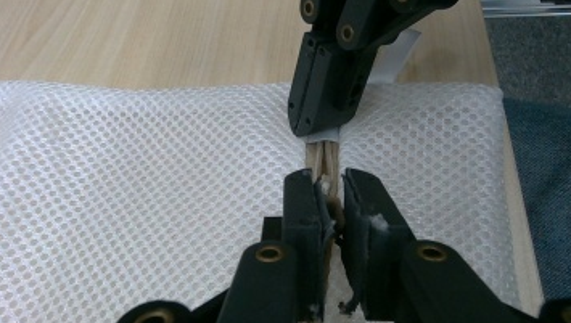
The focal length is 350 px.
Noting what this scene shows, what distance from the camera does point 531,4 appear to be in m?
0.947

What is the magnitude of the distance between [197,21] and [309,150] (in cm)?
11.7

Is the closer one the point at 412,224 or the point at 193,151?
the point at 412,224

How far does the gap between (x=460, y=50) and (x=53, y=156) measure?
195mm

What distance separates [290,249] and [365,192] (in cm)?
2.6

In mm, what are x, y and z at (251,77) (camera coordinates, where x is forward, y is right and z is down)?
(180, -17, -42)

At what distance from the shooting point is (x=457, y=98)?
0.437 ft

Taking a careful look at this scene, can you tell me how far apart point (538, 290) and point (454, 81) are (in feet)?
0.296

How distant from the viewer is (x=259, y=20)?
202mm

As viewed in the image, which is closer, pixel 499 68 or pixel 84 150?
pixel 84 150

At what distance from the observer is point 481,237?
0.114 metres

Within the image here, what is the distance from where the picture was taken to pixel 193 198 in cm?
14.6

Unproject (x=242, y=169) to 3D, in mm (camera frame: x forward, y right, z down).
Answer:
(148, -18, 3)

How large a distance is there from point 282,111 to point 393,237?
96 millimetres

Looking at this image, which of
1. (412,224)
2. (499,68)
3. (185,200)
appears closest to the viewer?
(412,224)

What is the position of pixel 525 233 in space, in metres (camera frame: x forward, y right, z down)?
(0.116, 0.083, 0.025)

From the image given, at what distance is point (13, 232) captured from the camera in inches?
5.87

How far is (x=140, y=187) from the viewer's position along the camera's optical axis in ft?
0.503

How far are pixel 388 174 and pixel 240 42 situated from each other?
11.4 cm

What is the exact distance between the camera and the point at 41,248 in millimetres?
145

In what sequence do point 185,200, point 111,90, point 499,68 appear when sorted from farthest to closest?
point 499,68, point 111,90, point 185,200

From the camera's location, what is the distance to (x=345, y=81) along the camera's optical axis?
12.6cm

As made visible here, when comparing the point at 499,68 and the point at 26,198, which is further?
the point at 499,68
